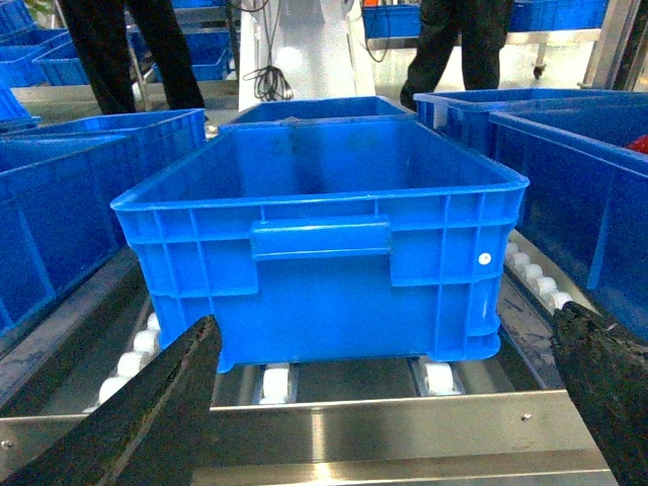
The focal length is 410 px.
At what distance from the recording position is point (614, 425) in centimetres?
8.1

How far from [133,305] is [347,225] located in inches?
13.45

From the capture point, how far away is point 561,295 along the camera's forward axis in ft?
1.513

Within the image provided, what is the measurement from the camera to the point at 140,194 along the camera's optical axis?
332 millimetres

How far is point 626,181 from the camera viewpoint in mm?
375

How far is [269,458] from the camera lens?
0.321 metres

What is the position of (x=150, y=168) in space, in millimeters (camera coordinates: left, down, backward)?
(329, -145, -754)

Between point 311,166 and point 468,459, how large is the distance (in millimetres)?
501

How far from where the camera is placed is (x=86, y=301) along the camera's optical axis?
0.460 metres

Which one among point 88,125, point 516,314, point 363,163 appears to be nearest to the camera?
point 516,314

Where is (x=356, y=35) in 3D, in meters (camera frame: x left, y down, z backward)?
(-0.100, -0.735, -1.414)

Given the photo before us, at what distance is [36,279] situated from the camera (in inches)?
18.75

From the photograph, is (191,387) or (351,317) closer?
(191,387)

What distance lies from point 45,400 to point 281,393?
21.5 centimetres

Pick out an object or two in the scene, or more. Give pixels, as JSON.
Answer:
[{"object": "rail", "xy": [335, 434]}]

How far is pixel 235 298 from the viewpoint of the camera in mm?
327

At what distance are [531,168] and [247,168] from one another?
440 millimetres

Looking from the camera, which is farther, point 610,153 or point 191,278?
point 610,153
